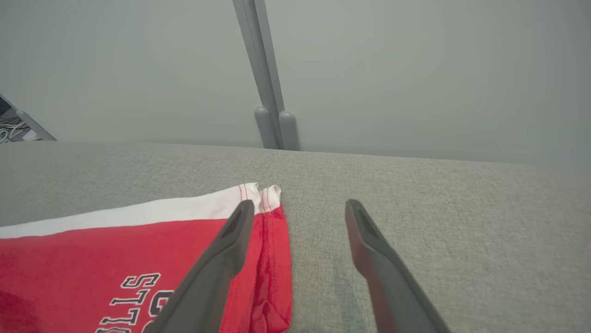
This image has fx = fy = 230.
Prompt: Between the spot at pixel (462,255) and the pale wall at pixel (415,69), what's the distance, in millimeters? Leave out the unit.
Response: 336

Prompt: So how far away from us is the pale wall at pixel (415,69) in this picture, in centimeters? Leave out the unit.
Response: 37.7

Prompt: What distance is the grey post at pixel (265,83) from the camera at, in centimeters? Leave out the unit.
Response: 49.2

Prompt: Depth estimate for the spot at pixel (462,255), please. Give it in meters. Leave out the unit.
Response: 0.162

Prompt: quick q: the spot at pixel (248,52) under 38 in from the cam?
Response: Yep

